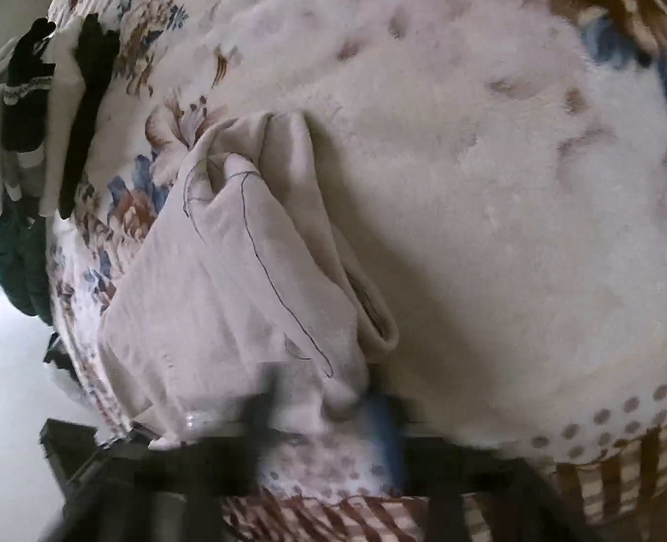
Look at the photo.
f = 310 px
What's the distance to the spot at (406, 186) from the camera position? Estimated at 5.2 inches.
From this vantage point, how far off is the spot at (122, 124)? It's about 9.6 inches away.
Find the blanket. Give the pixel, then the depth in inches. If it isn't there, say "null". (522, 205), 4.3 inches
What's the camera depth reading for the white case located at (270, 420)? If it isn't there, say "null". null
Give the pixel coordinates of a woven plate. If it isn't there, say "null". null
